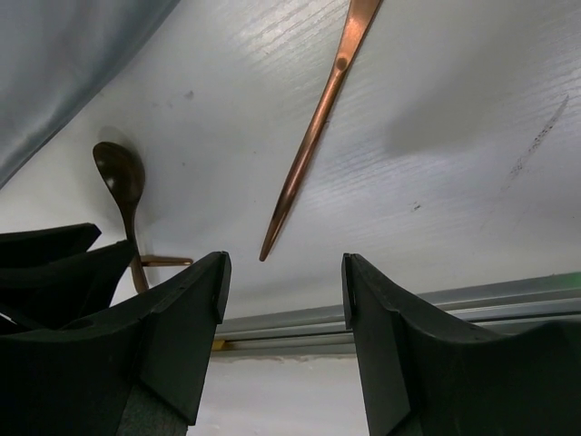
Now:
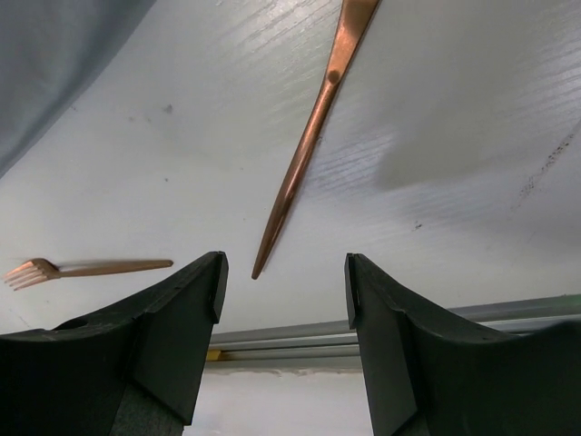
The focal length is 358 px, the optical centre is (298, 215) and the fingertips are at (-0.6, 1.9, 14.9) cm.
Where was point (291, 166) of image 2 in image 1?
[300, 151]
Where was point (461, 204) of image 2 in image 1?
[456, 185]
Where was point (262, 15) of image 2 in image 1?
[280, 8]
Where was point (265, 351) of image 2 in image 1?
[268, 341]
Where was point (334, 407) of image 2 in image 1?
[334, 396]
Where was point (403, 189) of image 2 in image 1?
[403, 169]
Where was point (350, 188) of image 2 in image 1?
[355, 170]
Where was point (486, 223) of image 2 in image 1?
[479, 204]
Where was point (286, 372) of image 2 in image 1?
[288, 359]
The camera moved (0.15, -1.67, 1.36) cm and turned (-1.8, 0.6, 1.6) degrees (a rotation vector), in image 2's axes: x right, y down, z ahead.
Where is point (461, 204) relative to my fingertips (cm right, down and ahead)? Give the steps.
Match in image 1: (456, 185)
Lens distortion: small
Corrected for the turn = (456, 185) rotated by (1.8, -0.6, -1.6) degrees = (451, 169)
Parallax in y = 169 - 204 = -35 px
Pixels from centre = 169 - 215 = -46 px
Depth = (focal length × move down - pixels from centre × move ahead) / parallax = (358 × (-1.67) - (-46) × 1.36) / (-35) = (-597.86 - (-62.56)) / (-35) = -535.3 / (-35) = 15.3 cm
Right of the camera = (x - centre x) × depth / focal length = (461 - 298) × 15.3 / 358 = 7.0 cm
Down from the camera = (y - centre y) × depth / focal length = (204 - 215) × 15.3 / 358 = -0.5 cm
From the fingertips = (right, down, depth) - fingertips = (7.0, -0.5, 15.3) - (-0.6, 1.9, 14.9) = (7.6, -2.4, 0.4) cm
Between the fingers? no
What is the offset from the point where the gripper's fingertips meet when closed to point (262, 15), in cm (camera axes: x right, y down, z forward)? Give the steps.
Match in image 1: (280, 8)
Lens distortion: small
Corrected for the turn = (280, 8) rotated by (1.8, -0.6, -1.6) degrees = (270, -7)
Parallax in y = -7 - 15 = -22 px
Pixels from centre = -7 - 215 = -222 px
Depth = (focal length × move down - pixels from centre × move ahead) / parallax = (358 × (-1.67) - (-222) × 1.36) / (-22) = (-597.86 - (-301.92)) / (-22) = -295.94 / (-22) = 13.5 cm
Right of the camera = (x - centre x) × depth / focal length = (262 - 298) × 13.5 / 358 = -1.4 cm
Down from the camera = (y - centre y) × depth / focal length = (15 - 215) × 13.5 / 358 = -7.5 cm
From the fingertips = (right, down, depth) - fingertips = (-1.4, -7.5, 13.5) - (-0.6, 1.9, 14.9) = (-0.8, -9.4, -1.4) cm
Between the fingers? no
